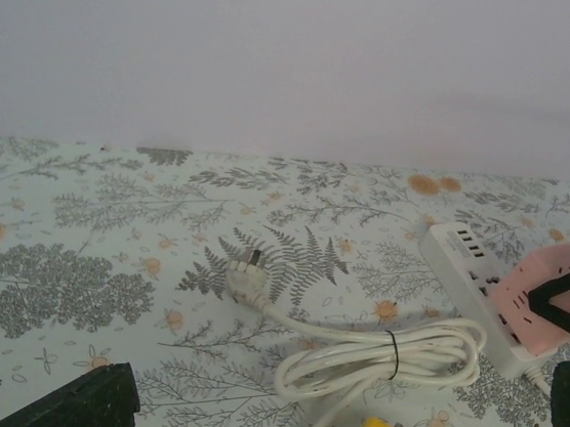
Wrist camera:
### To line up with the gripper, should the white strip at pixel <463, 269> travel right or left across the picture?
left

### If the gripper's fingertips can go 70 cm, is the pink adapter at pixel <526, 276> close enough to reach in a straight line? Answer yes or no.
yes

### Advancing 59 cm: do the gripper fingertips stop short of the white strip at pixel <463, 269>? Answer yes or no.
no

